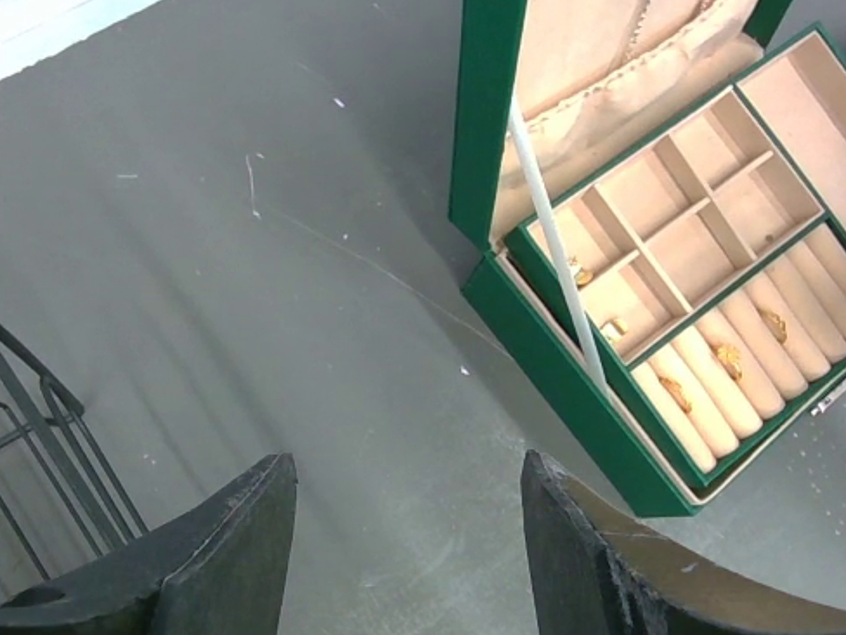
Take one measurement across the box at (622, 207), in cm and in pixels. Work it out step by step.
Physical size ≈ 24.4 cm
Opposite edges: (484, 316), (829, 45)
Size in pixels = √((829 − 484)² + (316 − 45)²) = 439 px
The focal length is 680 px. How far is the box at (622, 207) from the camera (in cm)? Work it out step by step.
Distance = focal length × physical size ÷ size in pixels = 680 × 24.4 ÷ 439 = 37.8 cm
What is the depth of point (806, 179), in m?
0.358
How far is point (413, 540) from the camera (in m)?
0.377
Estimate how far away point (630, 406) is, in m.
0.344
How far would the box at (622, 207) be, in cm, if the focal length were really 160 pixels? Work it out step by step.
Distance = focal length × physical size ÷ size in pixels = 160 × 24.4 ÷ 439 = 8.9 cm
